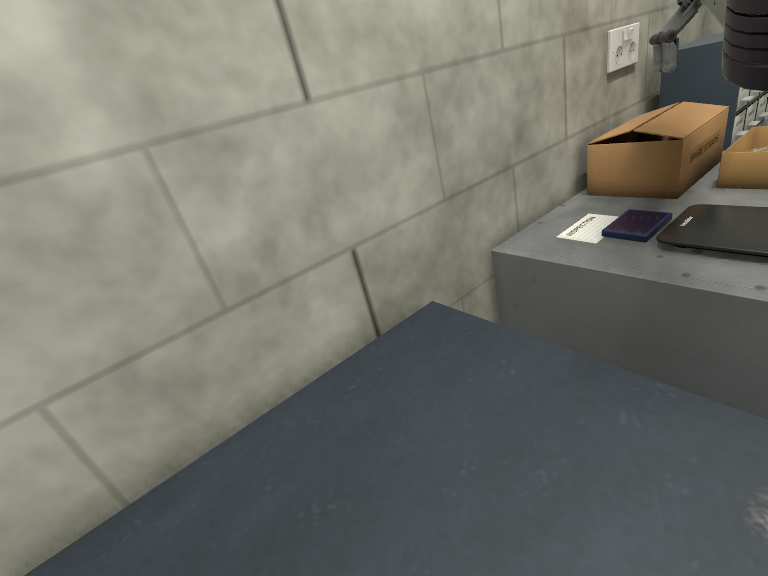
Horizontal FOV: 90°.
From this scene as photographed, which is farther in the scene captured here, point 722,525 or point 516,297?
point 516,297

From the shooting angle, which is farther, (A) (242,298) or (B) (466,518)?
(A) (242,298)

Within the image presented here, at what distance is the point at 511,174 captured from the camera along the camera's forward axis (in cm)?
76.7

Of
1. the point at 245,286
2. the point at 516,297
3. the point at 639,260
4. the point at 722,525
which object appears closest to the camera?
the point at 722,525

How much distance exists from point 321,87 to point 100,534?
57.4cm

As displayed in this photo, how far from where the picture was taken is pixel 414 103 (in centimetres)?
58.4

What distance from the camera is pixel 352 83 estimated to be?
0.515 metres

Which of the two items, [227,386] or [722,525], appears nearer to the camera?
[722,525]

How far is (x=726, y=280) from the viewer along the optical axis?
0.518 metres

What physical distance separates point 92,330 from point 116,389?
0.073 m

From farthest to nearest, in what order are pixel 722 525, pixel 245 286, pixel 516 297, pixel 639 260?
pixel 516 297 → pixel 639 260 → pixel 245 286 → pixel 722 525

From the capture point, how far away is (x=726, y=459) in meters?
0.328

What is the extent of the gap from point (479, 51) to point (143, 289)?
620mm

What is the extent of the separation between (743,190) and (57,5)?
3.468 feet

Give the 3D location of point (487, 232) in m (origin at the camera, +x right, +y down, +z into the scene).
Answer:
(0.205, -0.110, 0.762)

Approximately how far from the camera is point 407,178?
0.608m

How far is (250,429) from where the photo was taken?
1.646 feet

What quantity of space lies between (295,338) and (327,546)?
0.888ft

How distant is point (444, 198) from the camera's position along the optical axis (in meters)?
0.668

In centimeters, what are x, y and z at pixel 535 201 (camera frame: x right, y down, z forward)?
(33.1, -18.9, 84.0)

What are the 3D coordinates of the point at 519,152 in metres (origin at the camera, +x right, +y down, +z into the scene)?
(0.271, -0.271, 0.767)

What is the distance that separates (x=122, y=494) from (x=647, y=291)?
751 mm

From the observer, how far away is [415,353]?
55.8cm
